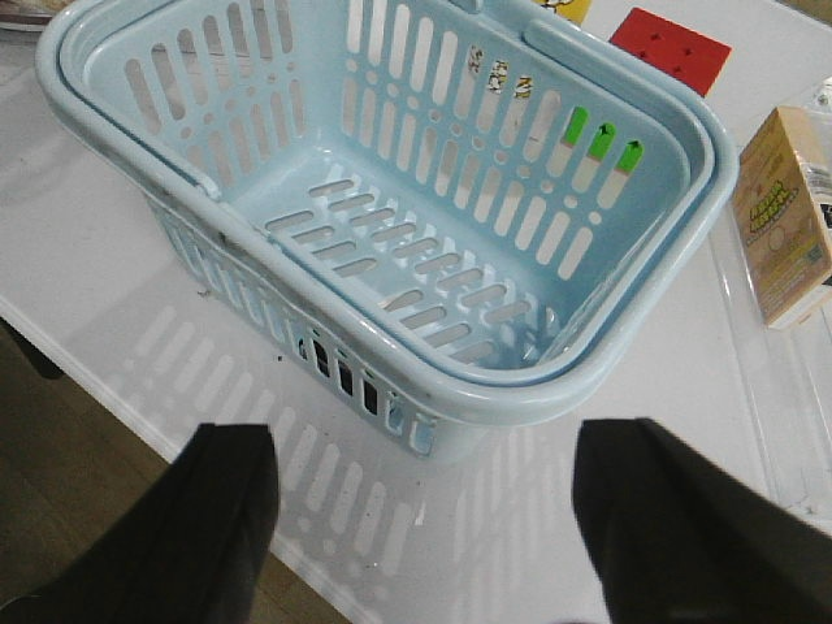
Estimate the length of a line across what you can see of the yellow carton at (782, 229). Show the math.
Actual size ~ 17.2 cm
Endpoints: (782, 107), (782, 328)
Size in pixels = 328 - 107 = 221 px
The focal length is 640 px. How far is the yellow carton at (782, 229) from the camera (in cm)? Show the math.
Distance = focal length * actual size / size in pixels = 640 * 17.2 / 221 = 49.8 cm
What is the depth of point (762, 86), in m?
0.66
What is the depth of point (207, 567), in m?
0.08
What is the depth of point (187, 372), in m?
0.43
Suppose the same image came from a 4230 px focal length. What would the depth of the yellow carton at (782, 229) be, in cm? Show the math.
Distance = focal length * actual size / size in pixels = 4230 * 17.2 / 221 = 329.2 cm
